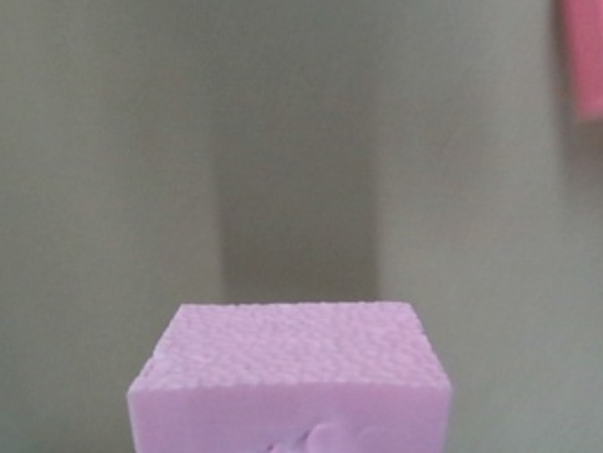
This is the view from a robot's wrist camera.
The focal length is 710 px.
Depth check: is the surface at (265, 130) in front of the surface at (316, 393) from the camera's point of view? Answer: no
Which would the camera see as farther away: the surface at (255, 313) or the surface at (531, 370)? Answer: the surface at (531, 370)
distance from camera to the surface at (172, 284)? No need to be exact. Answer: 293 millimetres
